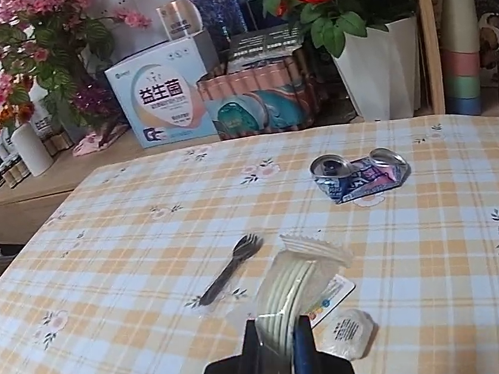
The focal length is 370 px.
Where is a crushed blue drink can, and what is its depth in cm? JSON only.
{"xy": [359, 174], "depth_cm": 46.0}
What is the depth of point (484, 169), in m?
0.415
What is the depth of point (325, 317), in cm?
32.6
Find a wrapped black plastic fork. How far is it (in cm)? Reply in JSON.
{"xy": [223, 280], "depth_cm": 39.8}
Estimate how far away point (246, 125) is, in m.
0.687
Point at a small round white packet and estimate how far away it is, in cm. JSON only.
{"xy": [349, 331], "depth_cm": 29.0}
